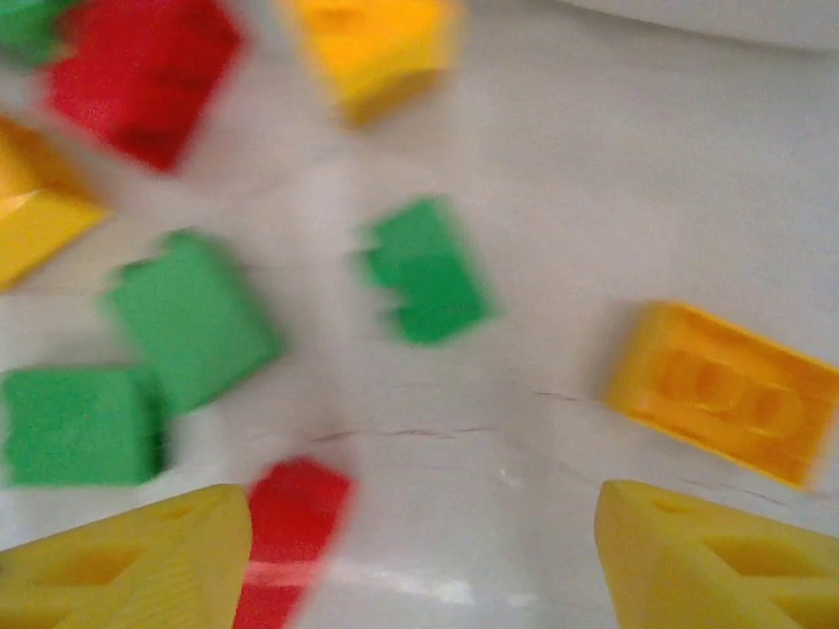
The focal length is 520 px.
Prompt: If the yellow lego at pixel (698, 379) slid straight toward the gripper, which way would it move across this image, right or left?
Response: left

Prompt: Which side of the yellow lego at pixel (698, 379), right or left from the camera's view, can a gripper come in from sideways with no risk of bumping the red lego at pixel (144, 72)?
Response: right

